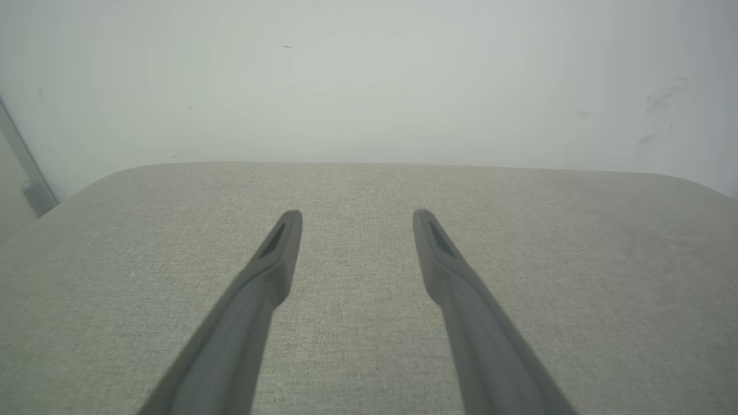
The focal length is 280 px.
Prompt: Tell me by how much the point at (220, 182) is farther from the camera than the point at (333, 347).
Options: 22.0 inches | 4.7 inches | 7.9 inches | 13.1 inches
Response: 7.9 inches

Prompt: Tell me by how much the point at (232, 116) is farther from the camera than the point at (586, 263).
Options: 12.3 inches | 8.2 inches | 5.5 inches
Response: 12.3 inches

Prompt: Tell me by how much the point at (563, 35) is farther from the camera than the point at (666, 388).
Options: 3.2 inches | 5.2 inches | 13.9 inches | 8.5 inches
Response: 13.9 inches

